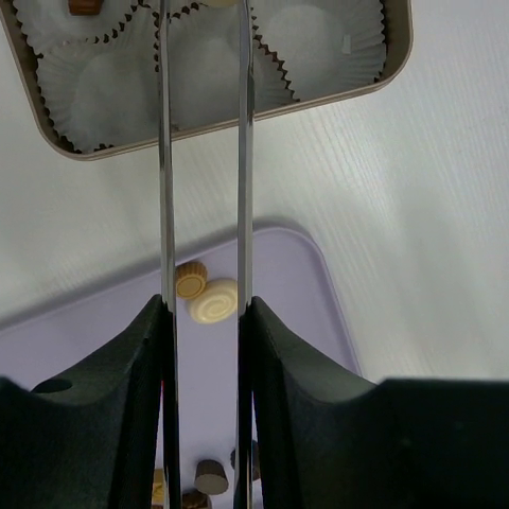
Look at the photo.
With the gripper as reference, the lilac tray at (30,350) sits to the left.
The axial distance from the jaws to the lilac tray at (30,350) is 5 centimeters.
